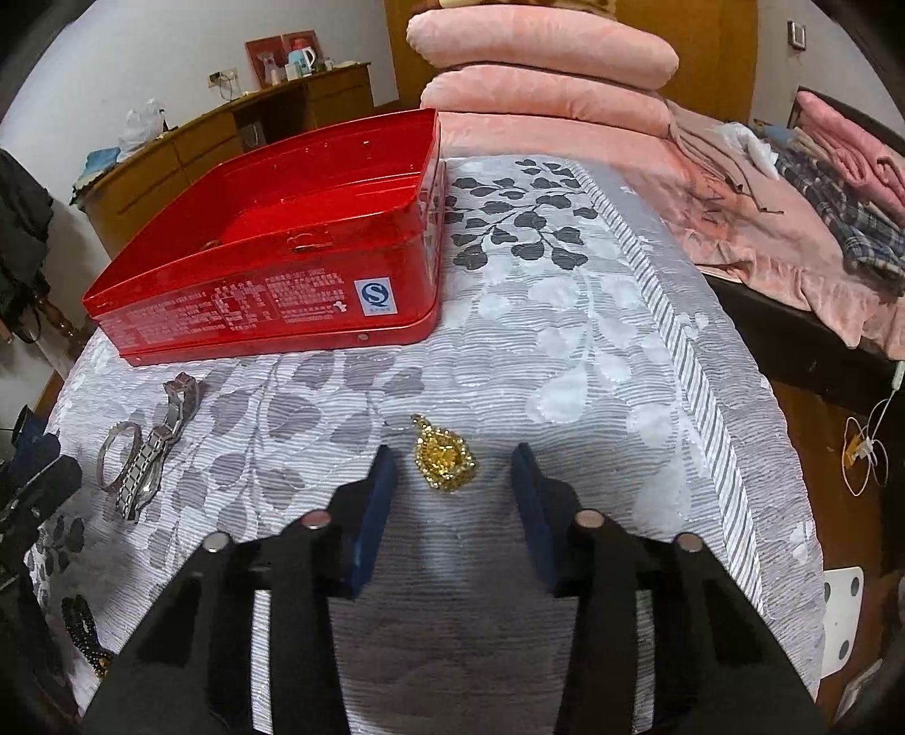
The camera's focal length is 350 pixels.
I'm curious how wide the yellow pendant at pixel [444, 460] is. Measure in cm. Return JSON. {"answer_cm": 2}
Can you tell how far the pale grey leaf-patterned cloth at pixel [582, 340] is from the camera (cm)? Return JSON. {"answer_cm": 15}
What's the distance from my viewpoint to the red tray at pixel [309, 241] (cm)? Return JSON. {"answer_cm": 12}
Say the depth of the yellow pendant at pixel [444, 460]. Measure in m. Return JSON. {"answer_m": 0.12}
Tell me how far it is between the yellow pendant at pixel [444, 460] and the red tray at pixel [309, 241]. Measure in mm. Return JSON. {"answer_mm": 95}
